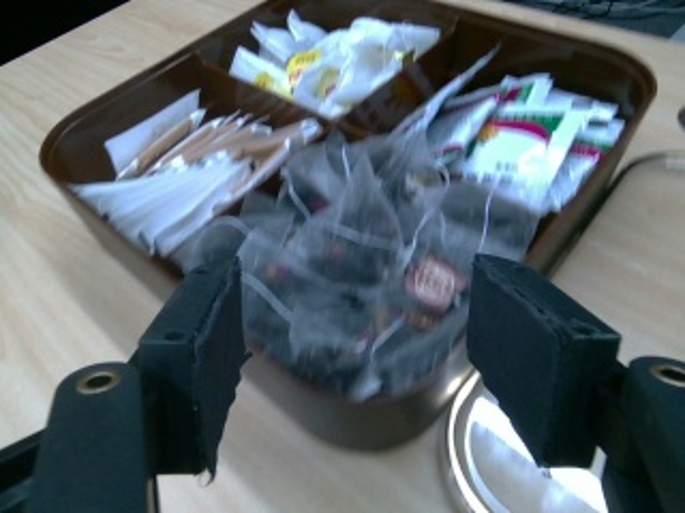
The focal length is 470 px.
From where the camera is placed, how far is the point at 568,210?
194mm

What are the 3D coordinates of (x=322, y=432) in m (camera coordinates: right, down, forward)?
(-0.008, 0.072, 0.189)

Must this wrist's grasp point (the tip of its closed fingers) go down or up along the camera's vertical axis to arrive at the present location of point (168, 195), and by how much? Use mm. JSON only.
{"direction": "up", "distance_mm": 37}

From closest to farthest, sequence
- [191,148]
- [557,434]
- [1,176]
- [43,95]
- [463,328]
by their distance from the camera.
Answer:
[557,434] → [463,328] → [191,148] → [1,176] → [43,95]

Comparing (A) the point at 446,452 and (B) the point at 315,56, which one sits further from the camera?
(B) the point at 315,56

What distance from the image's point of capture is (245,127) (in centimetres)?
28.9

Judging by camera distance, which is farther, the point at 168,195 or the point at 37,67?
the point at 37,67

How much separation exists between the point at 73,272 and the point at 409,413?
217 mm

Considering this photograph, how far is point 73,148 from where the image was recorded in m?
0.258

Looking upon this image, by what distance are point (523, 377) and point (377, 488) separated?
0.429 ft

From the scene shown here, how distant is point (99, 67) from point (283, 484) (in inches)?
15.98

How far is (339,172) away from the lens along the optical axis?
22.5 cm

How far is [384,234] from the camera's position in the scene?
199 millimetres

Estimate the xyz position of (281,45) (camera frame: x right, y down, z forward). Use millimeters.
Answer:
(-43, -146, 320)

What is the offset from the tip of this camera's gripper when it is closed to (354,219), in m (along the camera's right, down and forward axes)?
(0.002, -0.023, 0.088)

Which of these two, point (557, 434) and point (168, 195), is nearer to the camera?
point (557, 434)

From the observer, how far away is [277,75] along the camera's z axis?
301 millimetres

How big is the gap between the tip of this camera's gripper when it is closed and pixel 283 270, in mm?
89

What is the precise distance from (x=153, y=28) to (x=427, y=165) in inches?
14.83

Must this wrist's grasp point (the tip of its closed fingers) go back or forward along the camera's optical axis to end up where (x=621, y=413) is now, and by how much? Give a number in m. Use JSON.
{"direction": "back", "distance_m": 0.045}

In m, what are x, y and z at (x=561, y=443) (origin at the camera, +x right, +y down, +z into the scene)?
(0.035, 0.030, 0.076)

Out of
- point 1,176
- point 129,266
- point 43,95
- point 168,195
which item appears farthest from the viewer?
point 43,95

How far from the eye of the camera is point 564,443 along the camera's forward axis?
0.076 metres

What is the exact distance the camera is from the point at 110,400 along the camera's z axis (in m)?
0.060

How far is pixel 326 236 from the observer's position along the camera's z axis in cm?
19.9

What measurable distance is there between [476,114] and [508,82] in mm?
55

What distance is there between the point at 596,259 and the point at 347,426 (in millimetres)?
166
